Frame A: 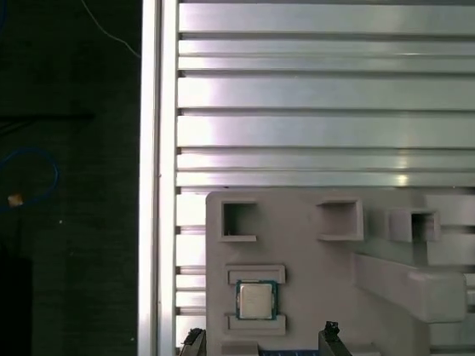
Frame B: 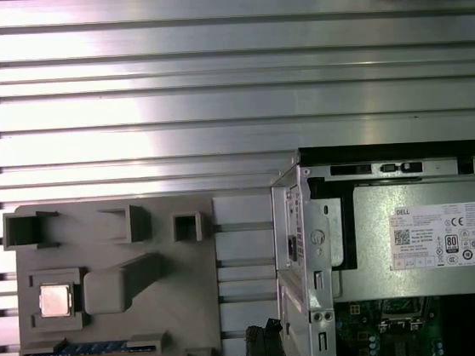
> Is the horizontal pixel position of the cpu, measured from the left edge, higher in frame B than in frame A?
no
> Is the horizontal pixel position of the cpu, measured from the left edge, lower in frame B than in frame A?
yes
